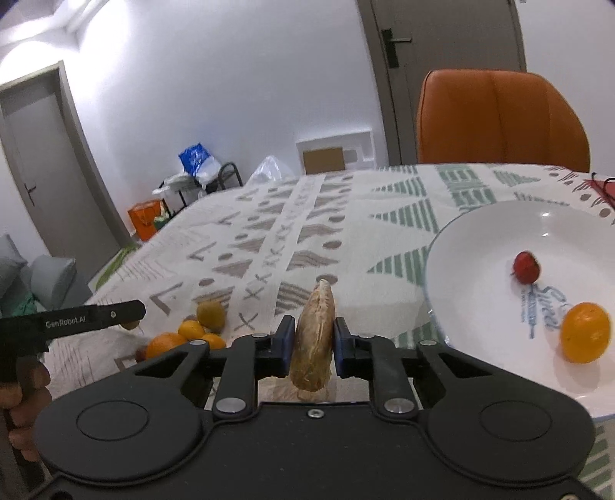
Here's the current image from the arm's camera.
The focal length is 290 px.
**Question:** What depth would a depth sensor at the camera report for the white plate at (480,239)?
**Answer:** Depth: 21 centimeters.

**Question:** What's the depth to the orange chair at (499,119)?
**Answer:** Maybe 54 centimeters.

**Question:** Which is farther out, point (195,111) or the small red fruit at (527,267)?
**Answer:** My answer is point (195,111).

**Question:** Distance between point (410,77) and the white plate at (480,239) please
**Answer:** Around 147 centimeters.

**Question:** Can you tell how far the long tan sweet potato at (313,339) is from the camera?
**Answer:** About 11 centimeters from the camera.

**Question:** How far is point (506,159) from me, looking through this camera?
**Answer:** Around 57 centimeters.

**Question:** depth of point (410,77)
**Answer:** Roughly 128 centimeters from the viewpoint.

